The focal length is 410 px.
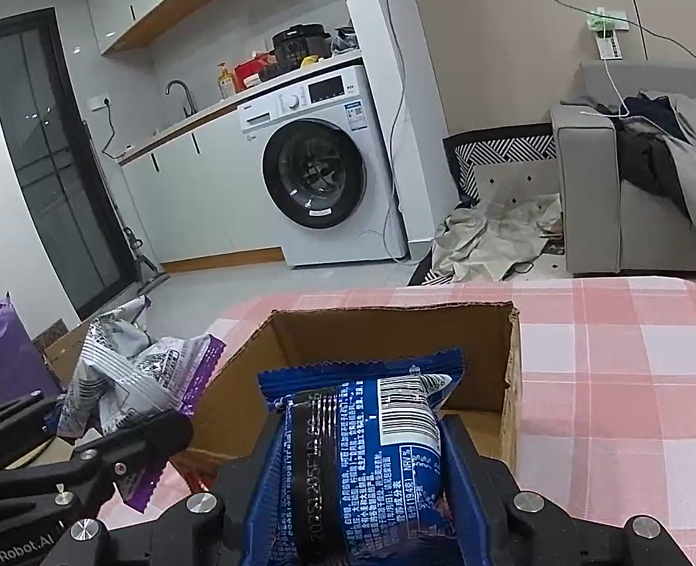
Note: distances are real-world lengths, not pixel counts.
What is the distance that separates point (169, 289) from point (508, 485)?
9.780 feet

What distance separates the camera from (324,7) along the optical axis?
6.897 ft

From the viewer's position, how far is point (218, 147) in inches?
87.95

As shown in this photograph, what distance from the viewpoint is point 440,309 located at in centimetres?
28.8

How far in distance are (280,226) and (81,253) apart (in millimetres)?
1501

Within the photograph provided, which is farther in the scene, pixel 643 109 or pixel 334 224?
pixel 334 224

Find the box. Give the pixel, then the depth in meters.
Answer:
[385,345], 0.319 meters

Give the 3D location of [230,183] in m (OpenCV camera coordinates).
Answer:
(-0.704, -0.610, 2.337)

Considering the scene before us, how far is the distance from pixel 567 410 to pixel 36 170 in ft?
9.92

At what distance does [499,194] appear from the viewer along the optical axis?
96.87 inches

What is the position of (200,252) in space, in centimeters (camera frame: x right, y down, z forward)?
(-104.7, -22.9, 275.7)

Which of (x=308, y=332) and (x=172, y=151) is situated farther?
(x=172, y=151)

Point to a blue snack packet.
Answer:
(365,464)

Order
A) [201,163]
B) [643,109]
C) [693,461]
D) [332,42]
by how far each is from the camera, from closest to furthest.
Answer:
[693,461] < [643,109] < [332,42] < [201,163]

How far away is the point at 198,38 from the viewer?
2.48 meters

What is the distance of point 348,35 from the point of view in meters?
1.71

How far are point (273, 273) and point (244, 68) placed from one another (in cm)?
132.4

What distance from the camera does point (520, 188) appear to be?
2376 millimetres

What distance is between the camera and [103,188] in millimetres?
2557
